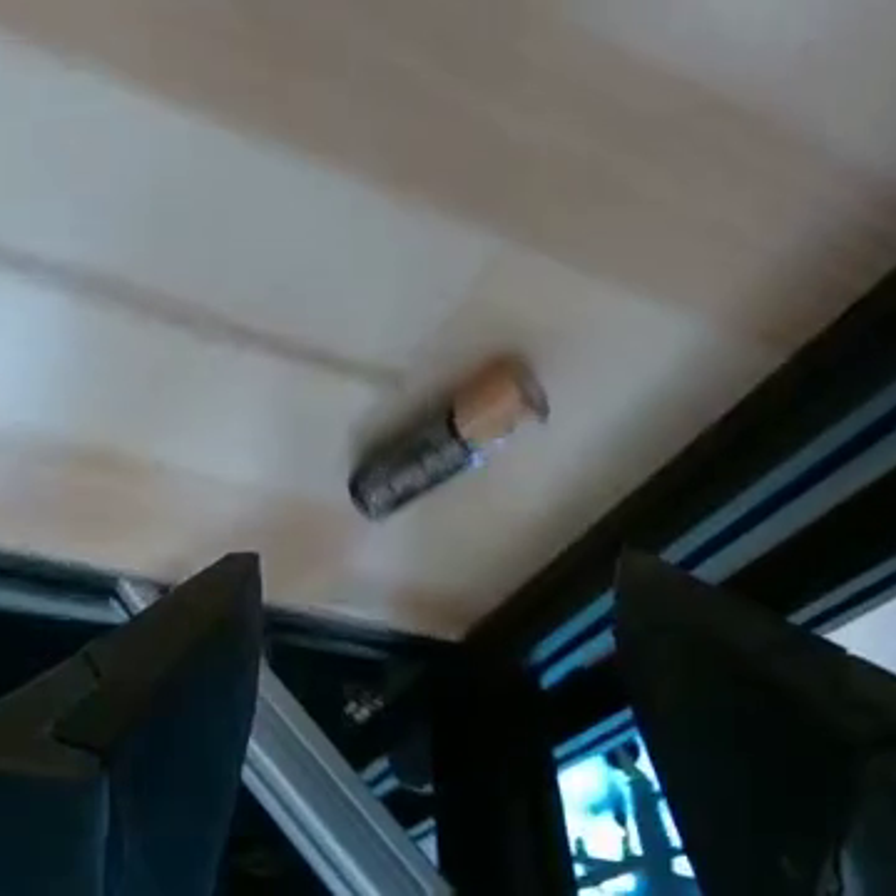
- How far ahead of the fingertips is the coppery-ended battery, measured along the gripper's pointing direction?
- 78mm.
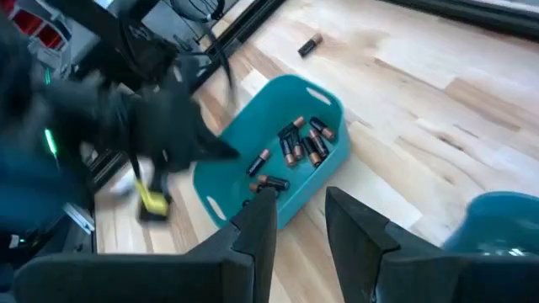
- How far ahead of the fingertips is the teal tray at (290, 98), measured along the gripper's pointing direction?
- 310mm.
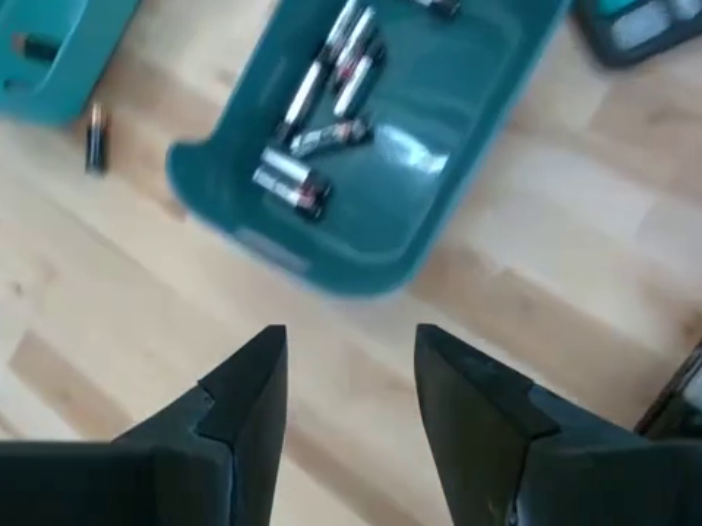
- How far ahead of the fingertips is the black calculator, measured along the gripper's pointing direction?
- 175mm.
